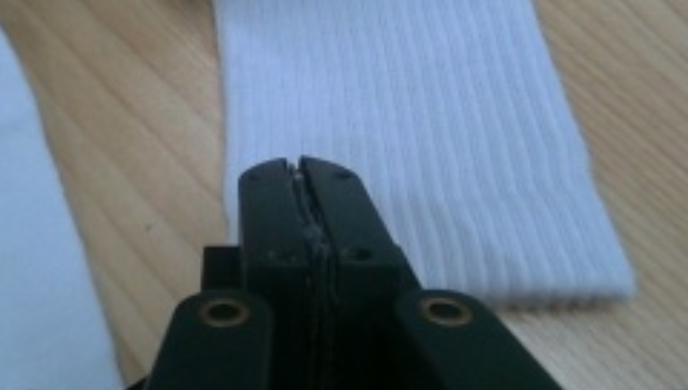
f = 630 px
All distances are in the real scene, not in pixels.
Measure how far point column 156, row 38 and point column 30, row 47 are from each other. Answer: approx. 35 millimeters
What is the distance between point column 454, row 153 and point column 520, row 156, measured point to point? Answer: approx. 19 millimeters
Estimate the distance from the camera to point column 156, row 38. Answer: approx. 150 millimeters
